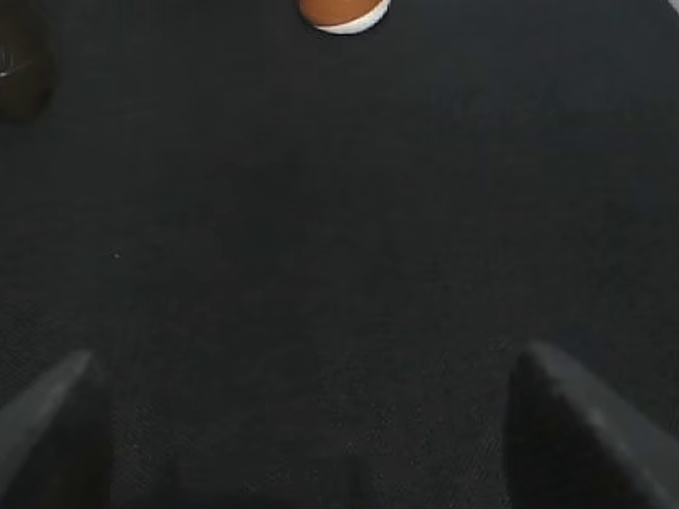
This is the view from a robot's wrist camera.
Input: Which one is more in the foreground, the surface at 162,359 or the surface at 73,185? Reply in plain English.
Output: That would be the surface at 162,359.
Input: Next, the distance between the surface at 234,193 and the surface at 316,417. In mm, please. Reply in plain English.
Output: That's roughly 104 millimetres.
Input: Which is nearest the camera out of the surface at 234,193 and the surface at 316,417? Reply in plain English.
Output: The closer one is the surface at 316,417.
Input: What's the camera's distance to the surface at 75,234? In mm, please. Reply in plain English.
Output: The depth is 308 millimetres.
